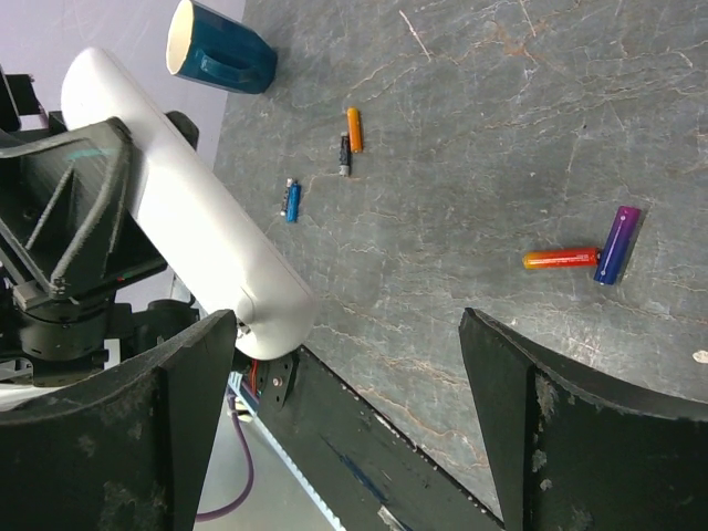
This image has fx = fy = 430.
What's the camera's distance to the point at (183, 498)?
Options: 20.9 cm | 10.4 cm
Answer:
10.4 cm
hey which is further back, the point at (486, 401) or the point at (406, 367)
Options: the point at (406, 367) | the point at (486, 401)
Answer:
the point at (406, 367)
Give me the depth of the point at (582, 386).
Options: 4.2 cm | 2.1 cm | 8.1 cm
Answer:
8.1 cm
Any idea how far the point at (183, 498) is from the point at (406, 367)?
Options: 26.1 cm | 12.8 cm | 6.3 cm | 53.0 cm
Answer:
26.1 cm
